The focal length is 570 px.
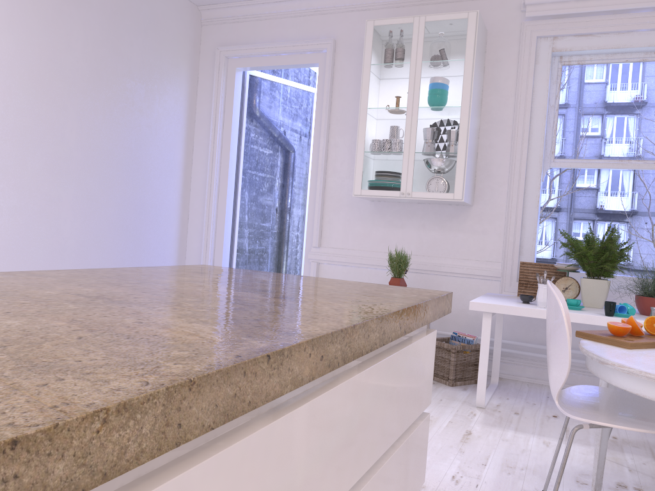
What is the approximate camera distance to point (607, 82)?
4.03m

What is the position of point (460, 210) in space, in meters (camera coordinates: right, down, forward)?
(1.01, -0.26, 4.29)

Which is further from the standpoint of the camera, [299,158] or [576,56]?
[299,158]

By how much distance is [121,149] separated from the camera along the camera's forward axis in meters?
4.47

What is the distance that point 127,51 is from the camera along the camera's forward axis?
14.6ft

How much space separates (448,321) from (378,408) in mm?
3642

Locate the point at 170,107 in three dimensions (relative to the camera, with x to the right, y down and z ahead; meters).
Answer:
(-1.37, -1.21, 4.95)

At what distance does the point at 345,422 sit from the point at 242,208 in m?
4.85

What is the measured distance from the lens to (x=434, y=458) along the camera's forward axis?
2487 millimetres

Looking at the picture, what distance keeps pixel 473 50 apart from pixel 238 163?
242 centimetres

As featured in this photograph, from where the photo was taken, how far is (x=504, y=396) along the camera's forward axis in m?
3.59

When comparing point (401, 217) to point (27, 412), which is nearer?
point (27, 412)

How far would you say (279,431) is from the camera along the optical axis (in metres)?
0.52

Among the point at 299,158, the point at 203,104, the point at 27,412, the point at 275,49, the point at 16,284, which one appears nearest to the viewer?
the point at 27,412

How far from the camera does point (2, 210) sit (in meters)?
3.59

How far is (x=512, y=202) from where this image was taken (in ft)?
13.6

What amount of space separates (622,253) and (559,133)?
1176mm

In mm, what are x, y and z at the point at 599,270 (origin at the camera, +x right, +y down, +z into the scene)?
(1627, 148, 3399)

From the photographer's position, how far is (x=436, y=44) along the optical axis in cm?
398

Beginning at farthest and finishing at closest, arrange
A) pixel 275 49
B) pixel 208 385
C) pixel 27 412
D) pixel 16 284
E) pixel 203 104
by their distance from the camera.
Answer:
pixel 203 104, pixel 275 49, pixel 16 284, pixel 208 385, pixel 27 412

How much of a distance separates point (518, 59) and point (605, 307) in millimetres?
2030

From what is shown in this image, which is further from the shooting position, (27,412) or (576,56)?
(576,56)

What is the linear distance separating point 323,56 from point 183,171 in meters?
1.62
